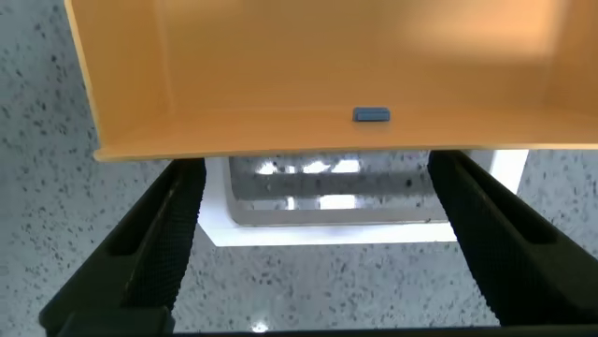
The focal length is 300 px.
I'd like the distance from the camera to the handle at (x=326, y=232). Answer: In camera coordinates, the handle at (x=326, y=232) has a depth of 164 mm.
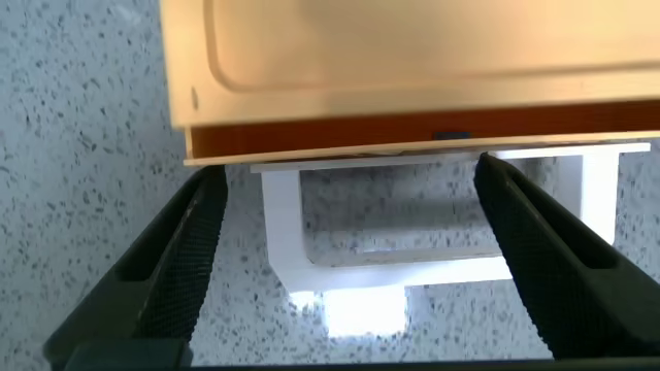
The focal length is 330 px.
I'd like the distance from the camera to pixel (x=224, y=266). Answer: In camera coordinates, pixel (x=224, y=266) has a depth of 179 mm.
